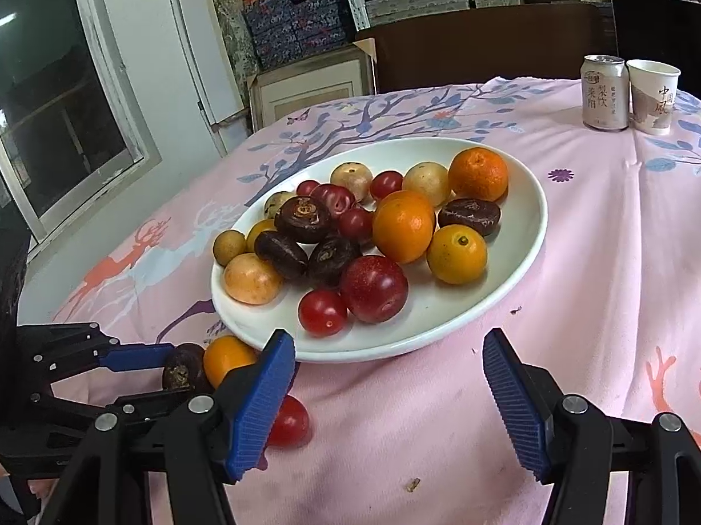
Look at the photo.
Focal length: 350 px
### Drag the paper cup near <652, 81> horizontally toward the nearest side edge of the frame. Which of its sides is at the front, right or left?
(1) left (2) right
2

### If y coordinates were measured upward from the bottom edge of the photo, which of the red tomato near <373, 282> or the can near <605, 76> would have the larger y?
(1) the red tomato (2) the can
2

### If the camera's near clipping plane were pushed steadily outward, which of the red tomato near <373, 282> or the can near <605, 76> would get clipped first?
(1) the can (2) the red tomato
2

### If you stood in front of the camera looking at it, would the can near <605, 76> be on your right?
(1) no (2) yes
1

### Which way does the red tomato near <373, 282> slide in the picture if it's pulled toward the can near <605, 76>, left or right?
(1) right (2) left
1

